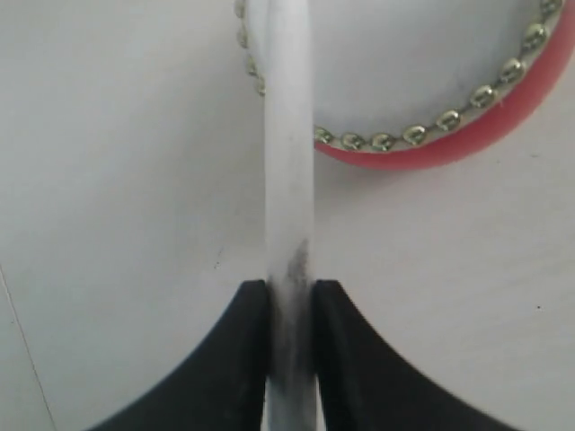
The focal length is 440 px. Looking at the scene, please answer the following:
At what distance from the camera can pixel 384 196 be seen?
265 mm

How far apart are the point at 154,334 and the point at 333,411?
0.31 meters

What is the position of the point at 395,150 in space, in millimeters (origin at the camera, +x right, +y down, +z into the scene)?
(41, -17, 166)

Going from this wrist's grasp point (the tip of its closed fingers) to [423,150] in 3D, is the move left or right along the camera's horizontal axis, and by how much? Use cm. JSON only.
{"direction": "right", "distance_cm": 5.1}

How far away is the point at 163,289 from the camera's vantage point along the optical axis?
35.1 centimetres

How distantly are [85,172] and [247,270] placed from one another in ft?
0.58

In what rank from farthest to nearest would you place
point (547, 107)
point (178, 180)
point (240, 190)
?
point (178, 180) → point (240, 190) → point (547, 107)

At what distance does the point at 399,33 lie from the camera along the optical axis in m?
0.15

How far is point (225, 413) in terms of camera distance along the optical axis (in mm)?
62

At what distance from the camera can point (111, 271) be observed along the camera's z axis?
378 millimetres

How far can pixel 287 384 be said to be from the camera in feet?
0.34

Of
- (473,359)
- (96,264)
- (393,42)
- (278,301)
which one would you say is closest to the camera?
(278,301)

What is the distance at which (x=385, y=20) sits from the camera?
15.5cm

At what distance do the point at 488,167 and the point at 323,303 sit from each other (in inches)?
6.91

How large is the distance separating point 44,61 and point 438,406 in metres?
0.44

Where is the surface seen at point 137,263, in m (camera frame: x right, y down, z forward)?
(-0.122, 0.056, 0.363)

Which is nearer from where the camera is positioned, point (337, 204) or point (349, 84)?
point (349, 84)

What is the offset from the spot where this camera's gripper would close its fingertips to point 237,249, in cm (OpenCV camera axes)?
(-3.6, 0.7, 19.7)

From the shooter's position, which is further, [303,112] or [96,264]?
[96,264]

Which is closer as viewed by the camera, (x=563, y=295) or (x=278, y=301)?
(x=278, y=301)

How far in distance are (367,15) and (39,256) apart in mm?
391

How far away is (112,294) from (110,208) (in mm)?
74

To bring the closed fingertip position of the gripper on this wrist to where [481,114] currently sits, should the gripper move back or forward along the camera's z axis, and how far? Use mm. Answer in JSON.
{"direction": "forward", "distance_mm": 34}

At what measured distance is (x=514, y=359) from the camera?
238 millimetres

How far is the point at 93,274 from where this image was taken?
1.274 feet

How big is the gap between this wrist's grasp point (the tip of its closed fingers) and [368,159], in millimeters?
86

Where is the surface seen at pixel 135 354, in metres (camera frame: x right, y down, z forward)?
(-0.126, 0.132, 0.372)
